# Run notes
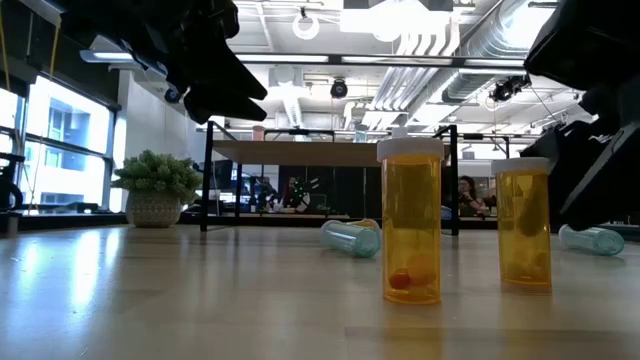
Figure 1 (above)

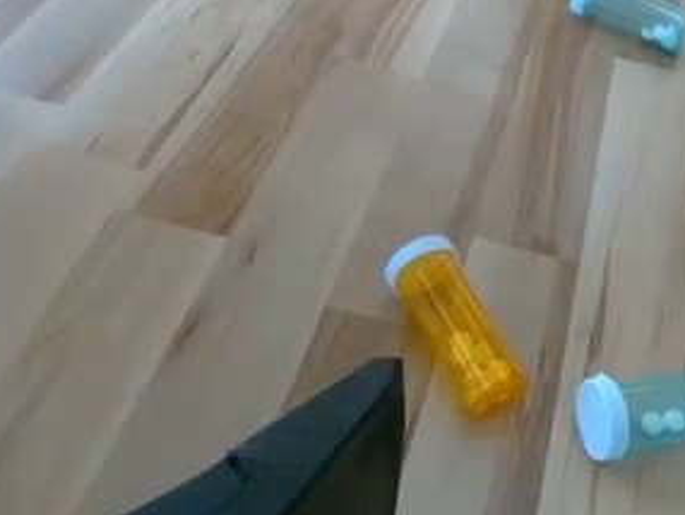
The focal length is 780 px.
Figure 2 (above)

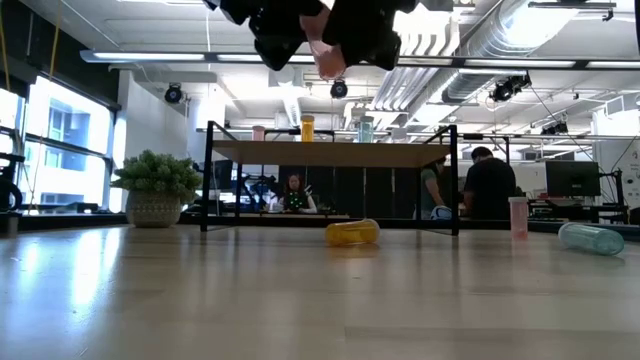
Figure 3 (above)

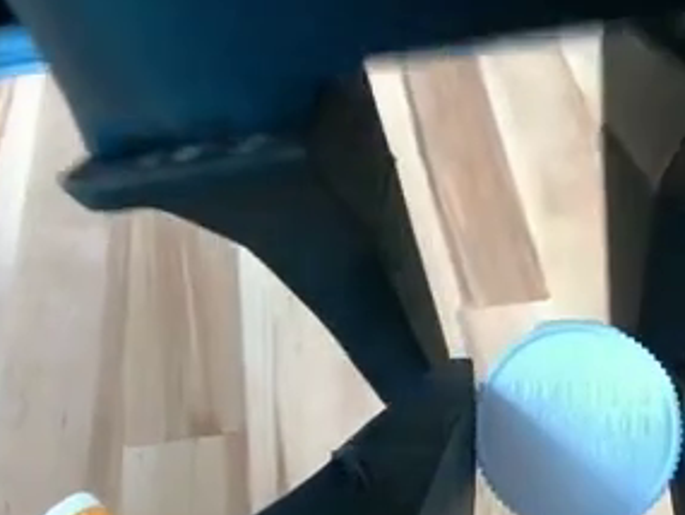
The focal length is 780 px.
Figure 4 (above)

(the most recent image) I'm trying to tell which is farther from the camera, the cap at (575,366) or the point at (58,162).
The point at (58,162).
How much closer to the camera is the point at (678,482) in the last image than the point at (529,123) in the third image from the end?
266 mm.
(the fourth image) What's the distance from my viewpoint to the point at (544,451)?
89 mm.
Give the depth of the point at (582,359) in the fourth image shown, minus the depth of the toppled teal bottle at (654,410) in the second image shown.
-151 mm.
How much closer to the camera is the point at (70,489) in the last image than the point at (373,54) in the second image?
90 mm.
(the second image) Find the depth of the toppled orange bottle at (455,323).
267 mm.
